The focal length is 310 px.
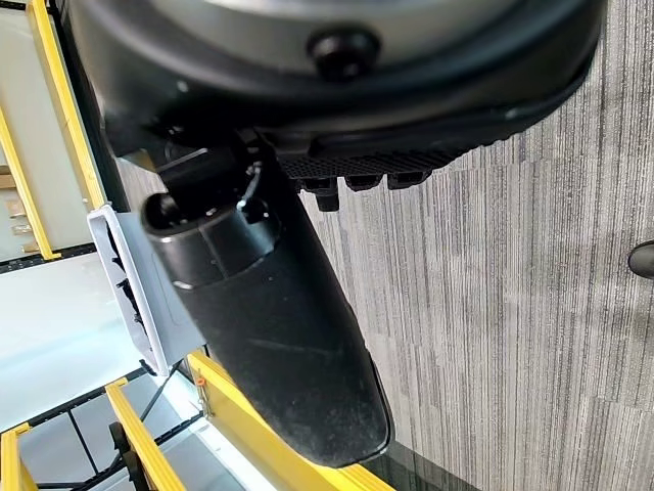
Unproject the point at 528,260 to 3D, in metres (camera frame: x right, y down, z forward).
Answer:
(0.375, 0.005, 0.565)

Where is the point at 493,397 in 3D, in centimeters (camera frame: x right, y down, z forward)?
(37.7, 31.4, 68.9)

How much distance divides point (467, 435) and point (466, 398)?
108 mm

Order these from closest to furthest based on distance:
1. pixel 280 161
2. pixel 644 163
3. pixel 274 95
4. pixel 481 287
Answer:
pixel 274 95 → pixel 280 161 → pixel 644 163 → pixel 481 287

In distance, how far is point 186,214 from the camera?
65mm

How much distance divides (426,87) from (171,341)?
1033 millimetres

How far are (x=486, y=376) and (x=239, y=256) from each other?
2.548ft

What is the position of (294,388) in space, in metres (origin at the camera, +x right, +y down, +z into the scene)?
(-0.007, 0.032, 0.075)

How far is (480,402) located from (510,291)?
0.294 m

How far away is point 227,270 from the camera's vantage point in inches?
2.45

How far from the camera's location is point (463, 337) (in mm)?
697

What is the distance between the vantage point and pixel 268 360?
0.071 m

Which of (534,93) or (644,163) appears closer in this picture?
(534,93)

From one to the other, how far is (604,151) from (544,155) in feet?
0.251

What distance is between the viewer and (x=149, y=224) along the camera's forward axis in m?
0.064

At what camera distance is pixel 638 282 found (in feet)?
1.558

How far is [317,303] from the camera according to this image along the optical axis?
72 millimetres

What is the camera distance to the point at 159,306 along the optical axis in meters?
0.891

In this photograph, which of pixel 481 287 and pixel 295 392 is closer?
pixel 295 392

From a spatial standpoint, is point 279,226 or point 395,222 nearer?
point 279,226

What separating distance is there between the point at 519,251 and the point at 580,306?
0.438 feet

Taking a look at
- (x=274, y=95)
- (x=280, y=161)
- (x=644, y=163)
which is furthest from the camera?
(x=644, y=163)

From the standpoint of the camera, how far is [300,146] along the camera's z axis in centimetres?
6.3
